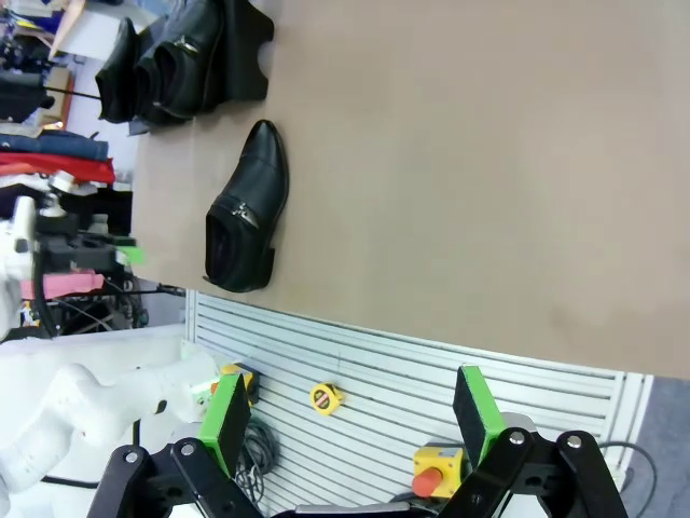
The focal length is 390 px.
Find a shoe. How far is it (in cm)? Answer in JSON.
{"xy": [243, 216], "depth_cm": 54.9}
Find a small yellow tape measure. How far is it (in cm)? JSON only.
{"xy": [327, 398], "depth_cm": 71.3}
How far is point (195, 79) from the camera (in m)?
0.538
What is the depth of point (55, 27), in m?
3.166
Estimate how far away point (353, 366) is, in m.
0.699
